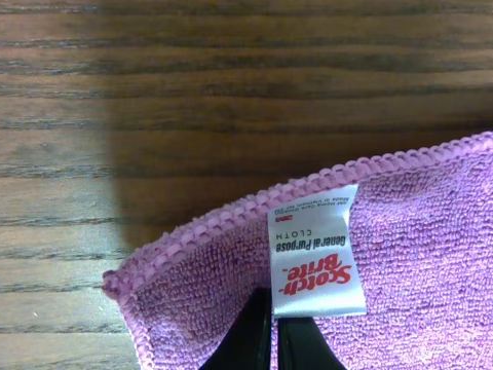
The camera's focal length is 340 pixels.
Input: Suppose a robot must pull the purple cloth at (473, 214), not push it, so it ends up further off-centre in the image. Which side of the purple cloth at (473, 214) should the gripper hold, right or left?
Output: right
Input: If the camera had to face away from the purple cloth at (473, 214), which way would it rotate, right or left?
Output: left
